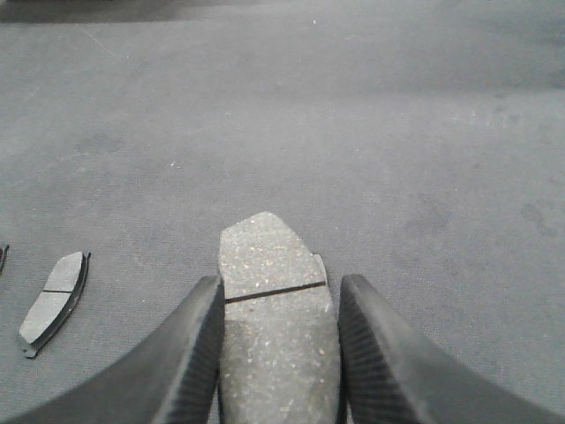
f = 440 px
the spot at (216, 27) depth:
82.5 centimetres
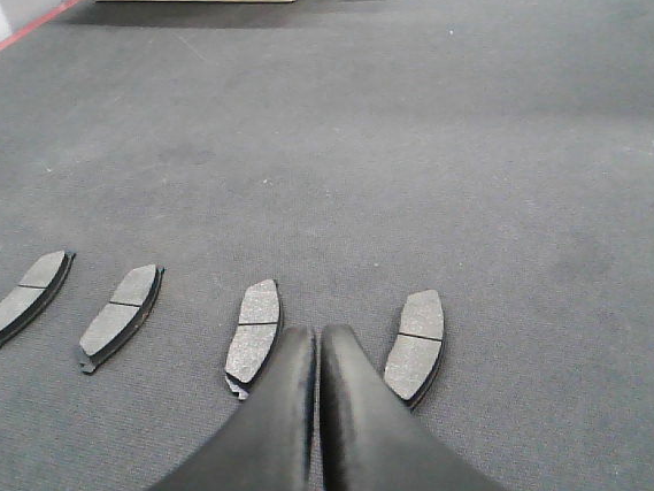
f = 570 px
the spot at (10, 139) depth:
74.7 centimetres
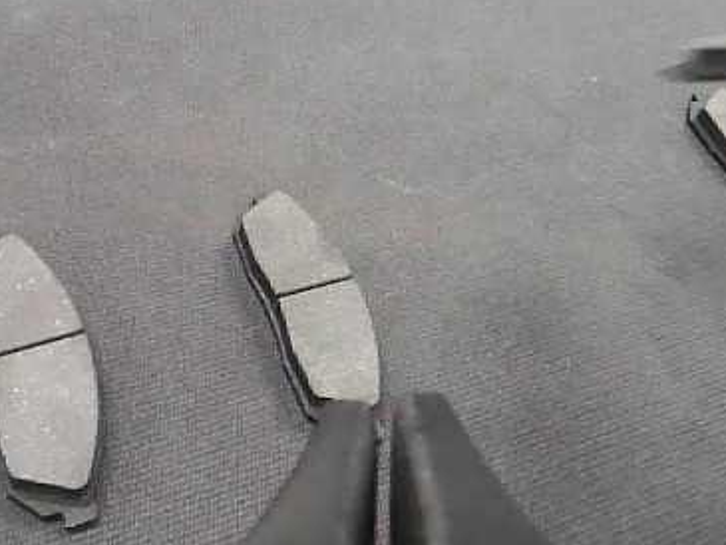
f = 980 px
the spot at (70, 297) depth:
36.0 centimetres
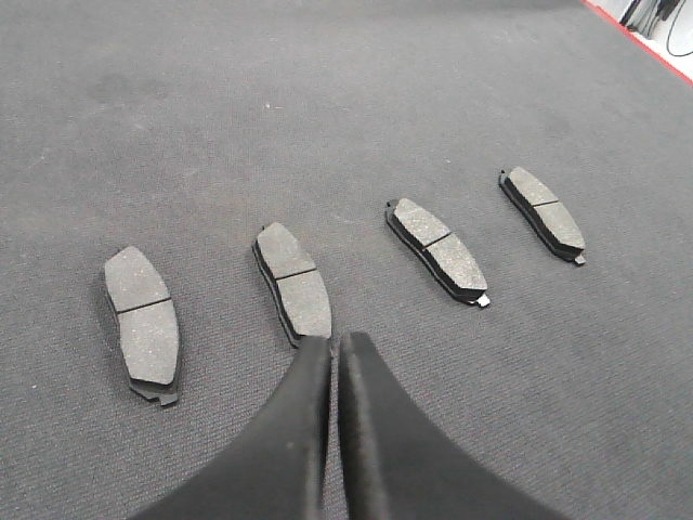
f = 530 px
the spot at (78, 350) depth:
31.3 centimetres
